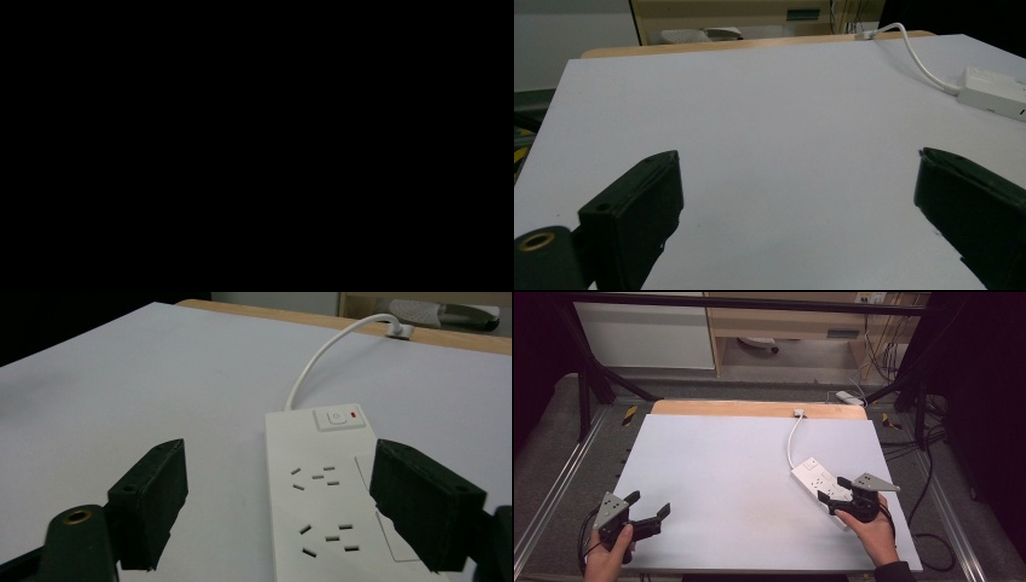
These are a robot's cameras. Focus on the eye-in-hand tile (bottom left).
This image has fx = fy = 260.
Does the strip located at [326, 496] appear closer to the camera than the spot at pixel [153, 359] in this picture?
yep
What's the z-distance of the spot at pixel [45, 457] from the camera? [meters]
0.266 m
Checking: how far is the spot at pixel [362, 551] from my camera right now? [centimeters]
14.1 cm
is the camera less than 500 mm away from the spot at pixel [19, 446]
yep
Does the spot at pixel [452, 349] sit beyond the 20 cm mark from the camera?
yep
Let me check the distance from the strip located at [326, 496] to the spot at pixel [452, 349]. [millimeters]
286 mm
